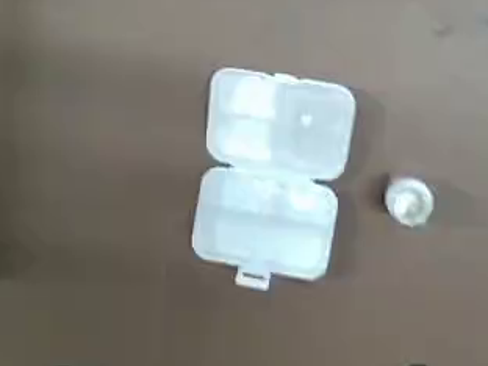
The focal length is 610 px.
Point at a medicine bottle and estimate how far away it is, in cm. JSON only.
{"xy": [407, 200], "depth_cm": 43.4}
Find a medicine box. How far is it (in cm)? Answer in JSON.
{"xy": [272, 174], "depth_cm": 47.5}
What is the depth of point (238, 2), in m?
0.466
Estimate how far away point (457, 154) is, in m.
0.468
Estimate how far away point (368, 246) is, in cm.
49.3
